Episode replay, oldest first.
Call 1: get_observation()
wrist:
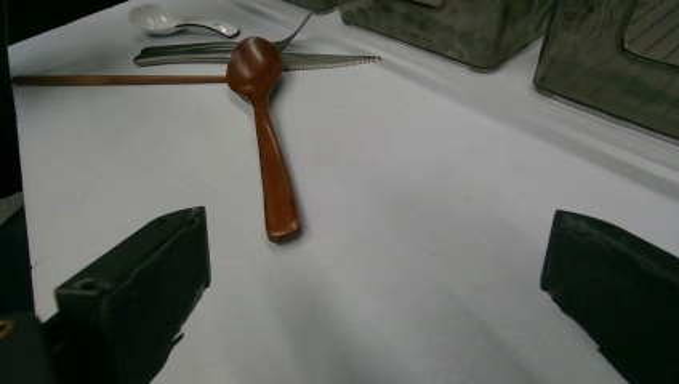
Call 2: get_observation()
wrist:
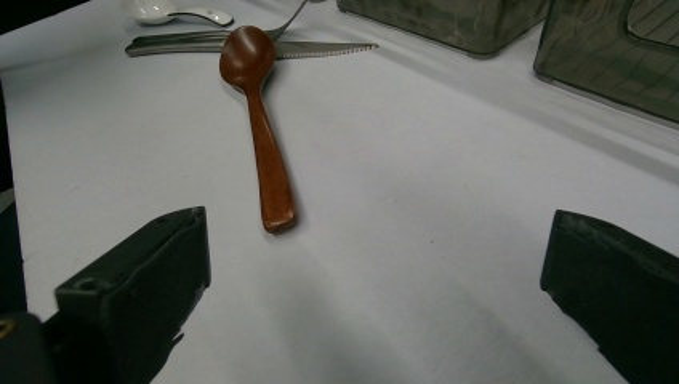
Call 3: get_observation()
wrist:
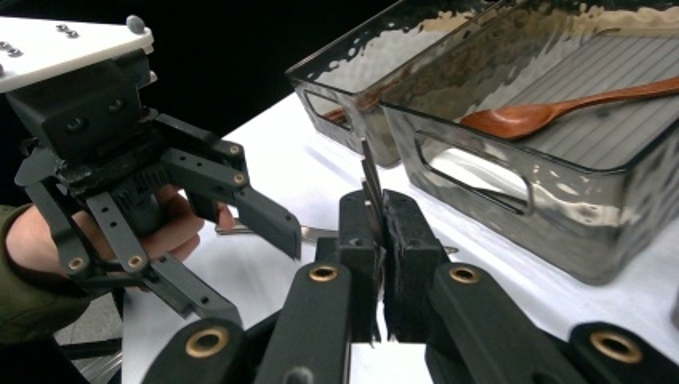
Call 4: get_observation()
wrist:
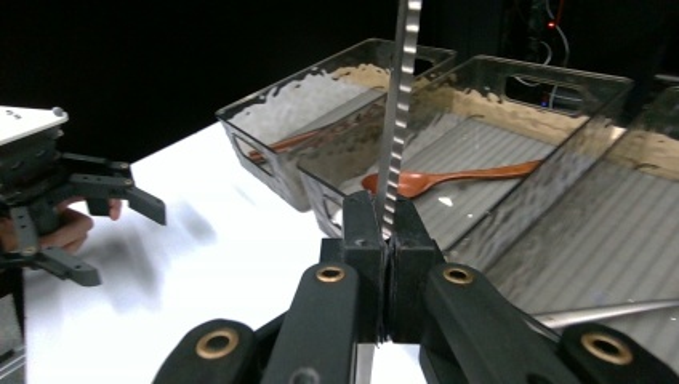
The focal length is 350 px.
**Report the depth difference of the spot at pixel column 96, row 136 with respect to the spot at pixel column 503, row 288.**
The spot at pixel column 96, row 136 is farther by 45.5 cm.

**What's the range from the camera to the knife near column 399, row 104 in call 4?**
It's about 7.7 cm away.

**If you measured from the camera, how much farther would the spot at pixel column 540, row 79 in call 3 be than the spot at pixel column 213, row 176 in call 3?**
The gap is 13.6 cm.

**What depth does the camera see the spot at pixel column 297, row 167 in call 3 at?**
Depth: 37.3 cm.

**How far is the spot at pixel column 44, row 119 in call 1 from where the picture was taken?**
It's 28.3 cm away.

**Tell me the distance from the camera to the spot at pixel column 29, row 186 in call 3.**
Maybe 16.3 cm.

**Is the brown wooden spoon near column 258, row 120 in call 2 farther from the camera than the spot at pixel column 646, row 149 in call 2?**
Yes.

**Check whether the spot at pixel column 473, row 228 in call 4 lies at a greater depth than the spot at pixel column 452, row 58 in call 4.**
No.

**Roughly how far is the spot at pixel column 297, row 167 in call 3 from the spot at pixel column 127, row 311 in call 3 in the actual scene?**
That's roughly 20.6 cm.

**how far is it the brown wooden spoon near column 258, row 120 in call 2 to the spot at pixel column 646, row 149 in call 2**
Best guess: 18.2 cm.

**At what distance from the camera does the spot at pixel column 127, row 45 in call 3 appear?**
That's 16.2 cm.

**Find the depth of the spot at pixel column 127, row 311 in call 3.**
Looks like 30.6 cm.

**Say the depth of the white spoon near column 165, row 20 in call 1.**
Estimated at 34.5 cm.

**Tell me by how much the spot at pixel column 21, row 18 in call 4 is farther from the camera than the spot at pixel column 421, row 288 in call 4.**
Something like 47.3 cm.

